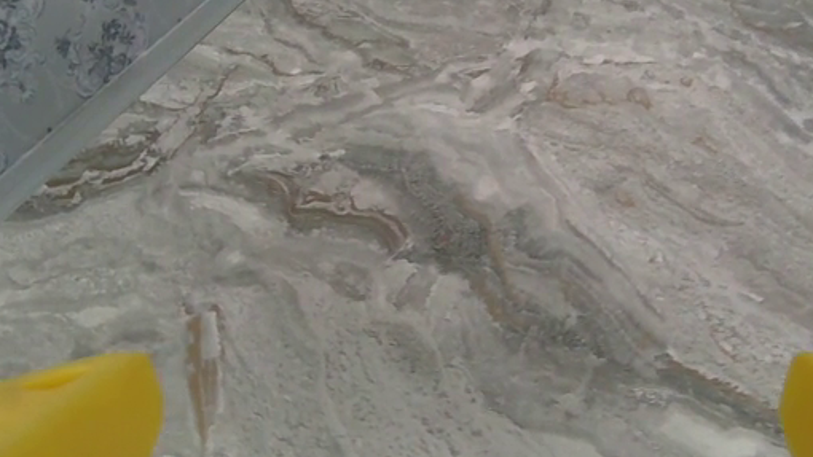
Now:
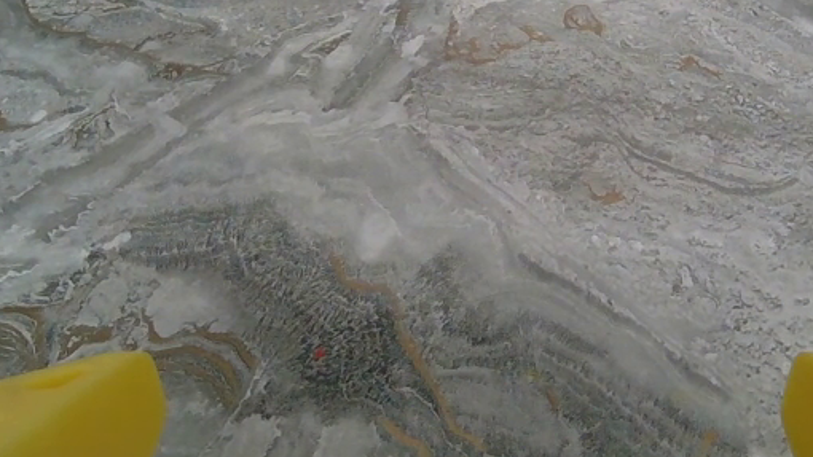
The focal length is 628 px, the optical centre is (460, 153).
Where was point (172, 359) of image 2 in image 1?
[362, 220]
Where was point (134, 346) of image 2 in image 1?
[342, 209]
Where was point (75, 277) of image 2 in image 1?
[312, 166]
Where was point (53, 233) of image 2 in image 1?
[301, 139]
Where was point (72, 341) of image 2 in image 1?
[309, 198]
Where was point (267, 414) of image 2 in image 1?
[410, 260]
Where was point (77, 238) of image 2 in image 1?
[314, 145]
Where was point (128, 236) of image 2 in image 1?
[343, 151]
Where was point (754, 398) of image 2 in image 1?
[678, 325]
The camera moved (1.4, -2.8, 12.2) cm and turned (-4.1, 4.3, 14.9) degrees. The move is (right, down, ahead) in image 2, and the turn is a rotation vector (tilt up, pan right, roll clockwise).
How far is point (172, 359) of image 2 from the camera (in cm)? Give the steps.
Same point in image 1: (362, 220)
Lens distortion: small
Without the rotation = (362, 220) rotated by (4.1, -4.3, -14.9) degrees = (329, 205)
Shift in x = 329 − 172 = 157 px
Pixels from centre = 329 − 460 = -131 px
Depth = (focal length × move right − pixels from centre × move ahead) ÷ shift = (628 × 1.4 − (-131) × 12.2) ÷ 157 = (879.2 − (-1598.2)) ÷ 157 = 2477.4 ÷ 157 = 15.8 cm
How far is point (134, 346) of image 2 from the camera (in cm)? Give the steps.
Same point in image 1: (342, 209)
Lens distortion: small
Without the rotation = (342, 209) rotated by (4.1, -4.3, -14.9) degrees = (307, 200)
Shift in x = 307 − 134 = 173 px
Pixels from centre = 307 − 460 = -153 px
Depth = (focal length × move right − pixels from centre × move ahead) ÷ shift = (628 × 1.4 − (-153) × 12.2) ÷ 173 = (879.2 − (-1866.6)) ÷ 173 = 2745.8 ÷ 173 = 15.9 cm
